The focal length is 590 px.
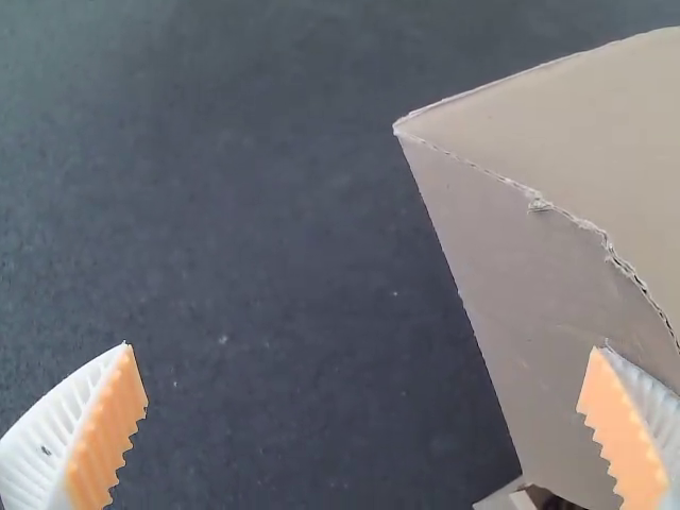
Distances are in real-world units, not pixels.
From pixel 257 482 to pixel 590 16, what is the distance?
0.44 metres

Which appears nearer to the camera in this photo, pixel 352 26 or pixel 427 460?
pixel 427 460

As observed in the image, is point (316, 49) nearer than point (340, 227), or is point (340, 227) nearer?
point (340, 227)

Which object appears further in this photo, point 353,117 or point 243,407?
point 353,117

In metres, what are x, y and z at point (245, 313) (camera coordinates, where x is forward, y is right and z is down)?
(0.311, -0.065, 0.026)

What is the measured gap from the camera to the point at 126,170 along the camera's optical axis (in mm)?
358

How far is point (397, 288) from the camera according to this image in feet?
1.04

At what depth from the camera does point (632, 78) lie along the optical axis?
18.1cm

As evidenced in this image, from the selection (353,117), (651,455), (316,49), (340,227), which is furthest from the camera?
(316,49)

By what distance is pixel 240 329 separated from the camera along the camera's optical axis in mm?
306

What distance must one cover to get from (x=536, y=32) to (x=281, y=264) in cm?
27.9

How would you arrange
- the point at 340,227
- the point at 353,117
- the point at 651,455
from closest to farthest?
the point at 651,455 → the point at 340,227 → the point at 353,117

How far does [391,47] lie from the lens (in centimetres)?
40.8

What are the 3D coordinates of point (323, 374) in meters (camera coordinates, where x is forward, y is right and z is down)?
(0.295, -0.022, 0.056)

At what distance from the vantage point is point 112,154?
365 mm

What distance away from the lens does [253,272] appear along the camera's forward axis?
32.2 cm

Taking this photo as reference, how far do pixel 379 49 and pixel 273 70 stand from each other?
0.08 metres

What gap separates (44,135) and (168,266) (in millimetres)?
176

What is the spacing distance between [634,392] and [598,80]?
119 millimetres

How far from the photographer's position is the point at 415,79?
15.42 inches

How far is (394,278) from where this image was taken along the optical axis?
32.0 centimetres

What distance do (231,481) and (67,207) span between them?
212mm

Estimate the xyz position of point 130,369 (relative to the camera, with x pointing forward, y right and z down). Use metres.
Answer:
(0.118, -0.052, 0.023)
